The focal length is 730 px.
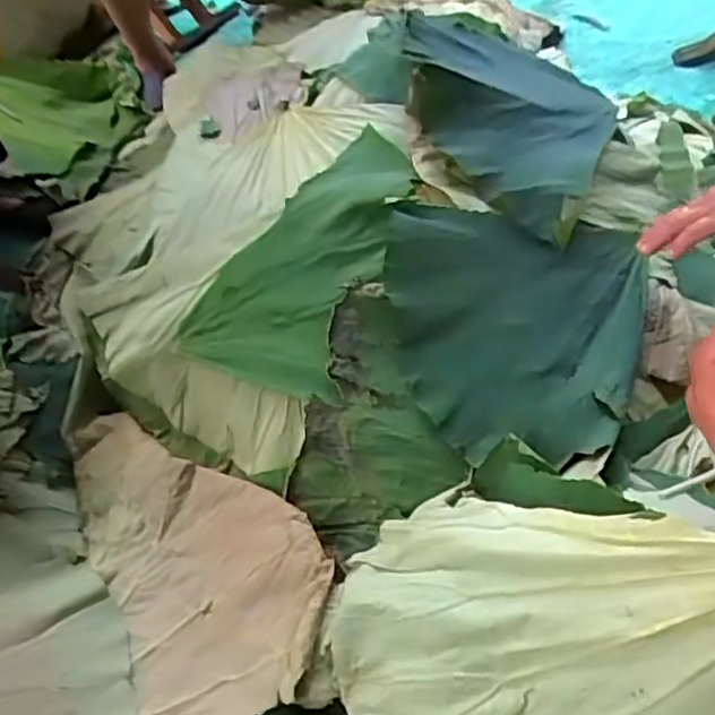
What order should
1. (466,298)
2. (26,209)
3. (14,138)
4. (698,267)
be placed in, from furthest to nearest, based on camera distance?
(14,138), (26,209), (698,267), (466,298)

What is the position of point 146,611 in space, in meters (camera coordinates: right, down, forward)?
(-0.200, 0.240, 0.689)

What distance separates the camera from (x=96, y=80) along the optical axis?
1.50 metres

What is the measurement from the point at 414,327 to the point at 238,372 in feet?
0.61

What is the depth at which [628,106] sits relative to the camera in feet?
3.62

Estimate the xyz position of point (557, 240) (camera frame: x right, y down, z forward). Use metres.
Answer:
(0.213, -0.125, 0.778)

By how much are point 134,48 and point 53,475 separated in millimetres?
1050

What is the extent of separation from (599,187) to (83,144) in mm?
968

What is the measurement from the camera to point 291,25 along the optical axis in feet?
4.43

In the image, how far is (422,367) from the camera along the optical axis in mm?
728

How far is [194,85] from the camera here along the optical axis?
1131mm

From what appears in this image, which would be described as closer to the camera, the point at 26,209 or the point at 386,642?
the point at 386,642

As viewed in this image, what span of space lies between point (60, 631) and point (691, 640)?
0.53m

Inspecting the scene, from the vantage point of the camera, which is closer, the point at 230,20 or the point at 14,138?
the point at 14,138

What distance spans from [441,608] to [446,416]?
20.4 centimetres

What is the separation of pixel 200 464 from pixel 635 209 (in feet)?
2.02

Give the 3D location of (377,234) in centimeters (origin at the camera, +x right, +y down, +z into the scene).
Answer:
(2.1, -12.9, 76.7)

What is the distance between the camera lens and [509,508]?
0.59 m

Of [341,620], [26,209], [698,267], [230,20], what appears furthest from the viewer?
[230,20]

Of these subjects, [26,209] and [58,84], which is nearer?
[26,209]

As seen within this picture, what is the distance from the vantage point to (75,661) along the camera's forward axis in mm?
646

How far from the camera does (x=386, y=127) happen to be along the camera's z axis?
875 mm

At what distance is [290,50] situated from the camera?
1087 mm
